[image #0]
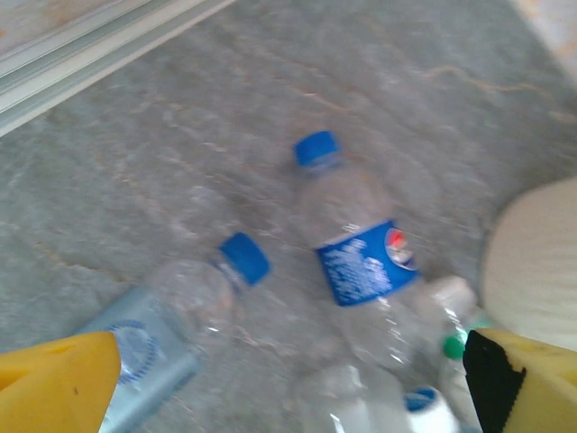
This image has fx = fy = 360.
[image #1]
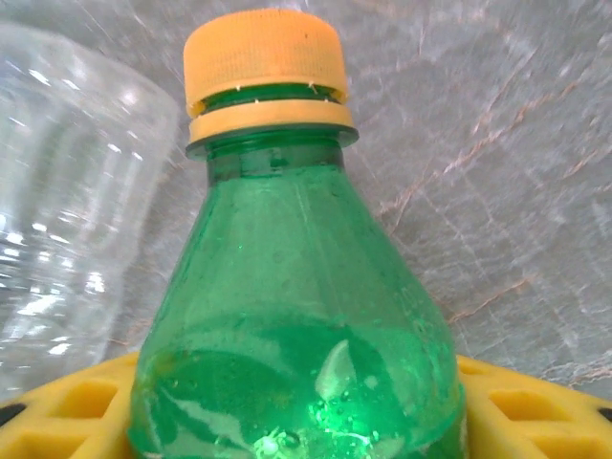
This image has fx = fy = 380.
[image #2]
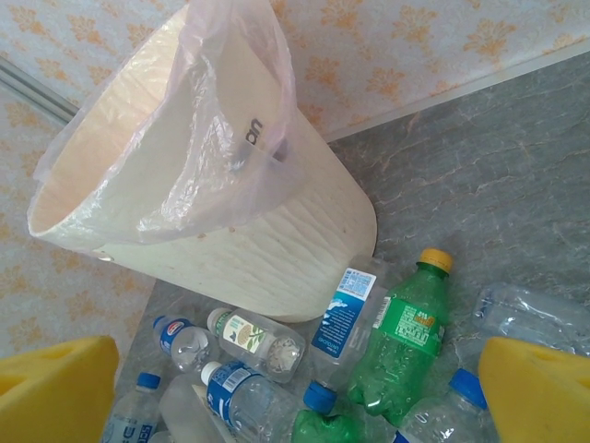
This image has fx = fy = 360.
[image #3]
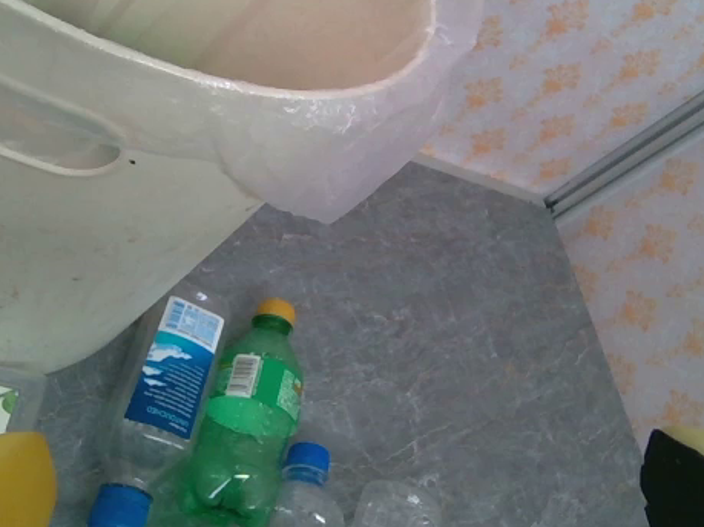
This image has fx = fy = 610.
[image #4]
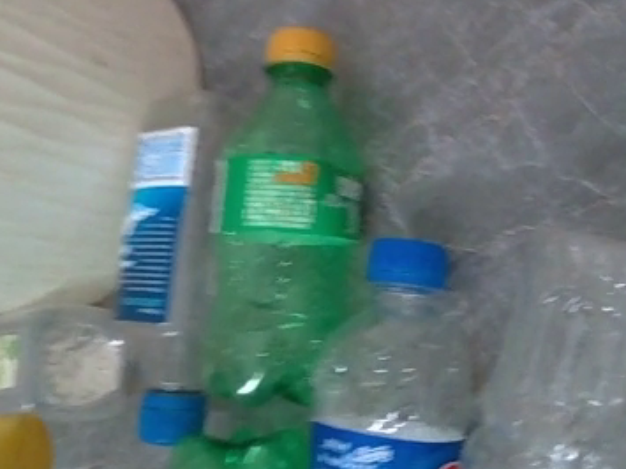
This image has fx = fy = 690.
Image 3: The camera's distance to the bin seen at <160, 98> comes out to 15.1 cm.
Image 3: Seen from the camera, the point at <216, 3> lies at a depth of 36.9 cm.
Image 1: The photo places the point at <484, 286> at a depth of 13.3 cm.
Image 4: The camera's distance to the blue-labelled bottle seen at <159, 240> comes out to 31.5 cm.
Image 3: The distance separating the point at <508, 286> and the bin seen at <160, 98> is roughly 63.5 cm.
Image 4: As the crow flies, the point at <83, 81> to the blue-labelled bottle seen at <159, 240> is 8.2 cm.
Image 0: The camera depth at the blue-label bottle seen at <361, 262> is 21.4 cm.
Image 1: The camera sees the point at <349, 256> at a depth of 6.2 cm.
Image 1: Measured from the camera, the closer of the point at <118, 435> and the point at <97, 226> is the point at <118, 435>.
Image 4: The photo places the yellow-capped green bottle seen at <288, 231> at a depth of 27.2 cm.
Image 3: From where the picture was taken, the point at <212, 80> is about 15.3 cm away.
